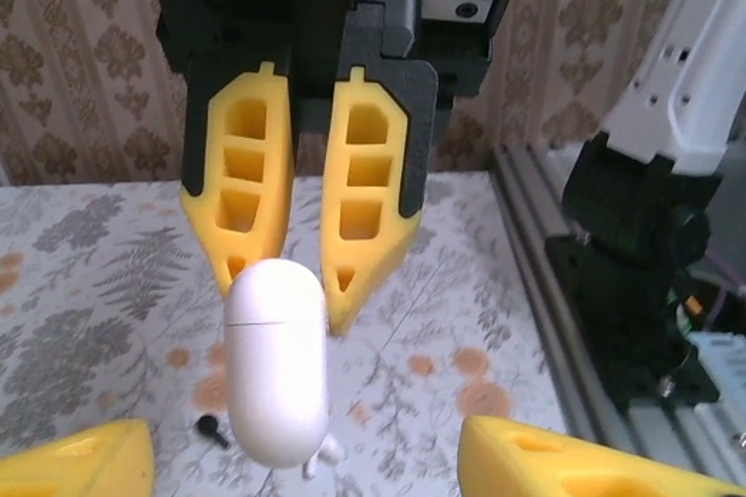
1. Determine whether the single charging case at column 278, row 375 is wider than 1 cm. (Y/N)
Y
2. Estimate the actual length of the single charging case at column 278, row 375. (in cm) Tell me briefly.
close to 4.3 cm
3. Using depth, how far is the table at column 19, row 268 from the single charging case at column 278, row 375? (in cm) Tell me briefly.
~58.6 cm
